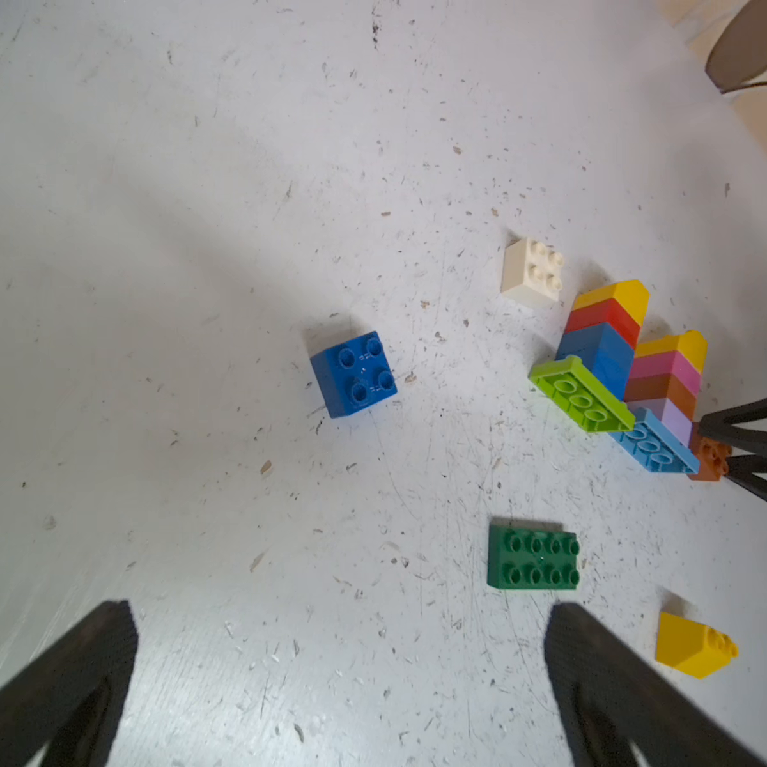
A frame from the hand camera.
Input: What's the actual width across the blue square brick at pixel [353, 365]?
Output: 35 millimetres.
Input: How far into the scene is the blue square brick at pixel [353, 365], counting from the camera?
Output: 200 millimetres.
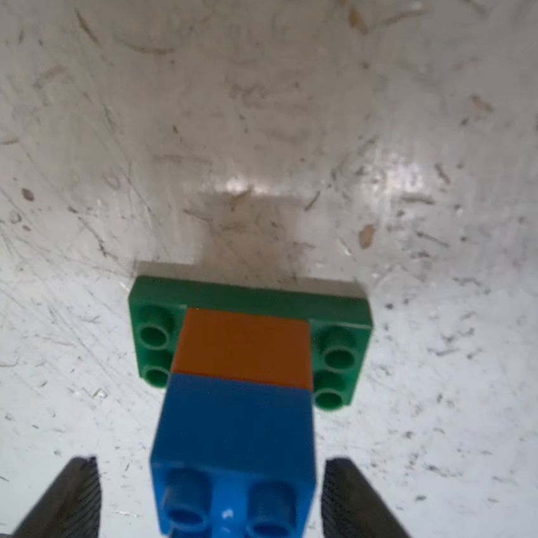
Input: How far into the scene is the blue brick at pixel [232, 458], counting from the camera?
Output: 79 millimetres.
